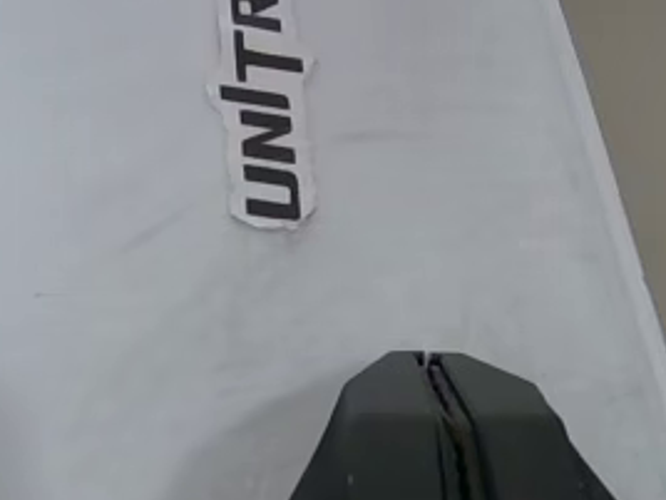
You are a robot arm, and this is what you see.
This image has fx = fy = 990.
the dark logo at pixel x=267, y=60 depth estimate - 4.8 inches
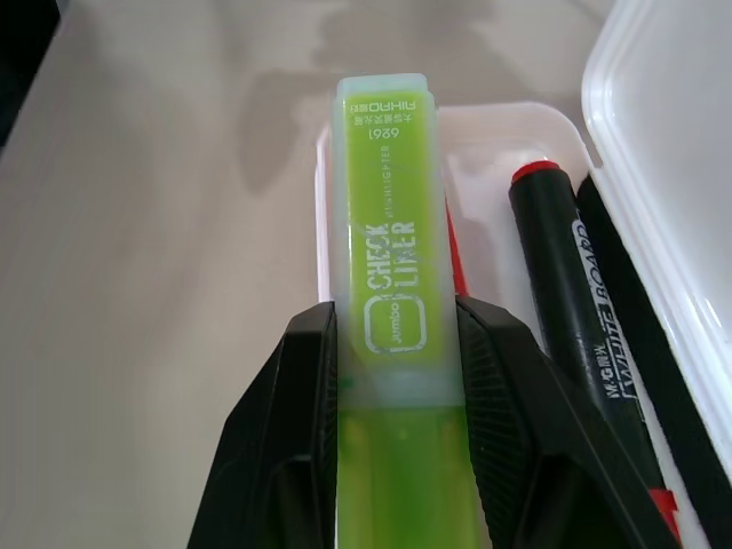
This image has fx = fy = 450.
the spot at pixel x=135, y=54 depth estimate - 7.4 inches
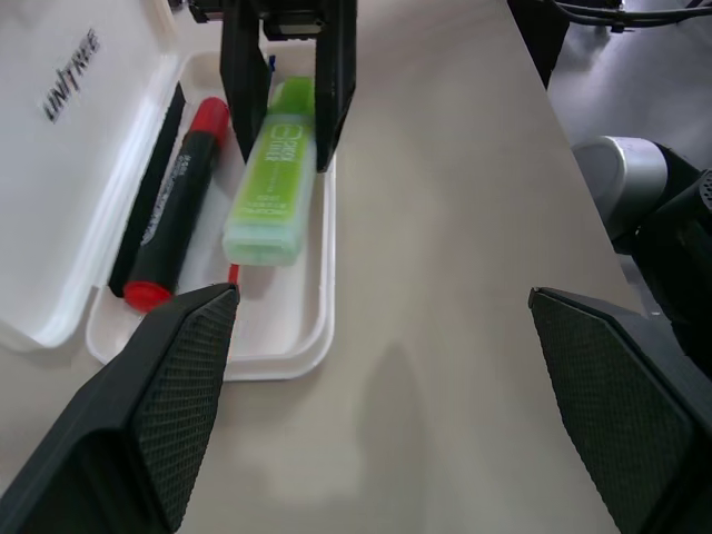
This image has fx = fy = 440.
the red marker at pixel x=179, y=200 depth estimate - 7.1 inches
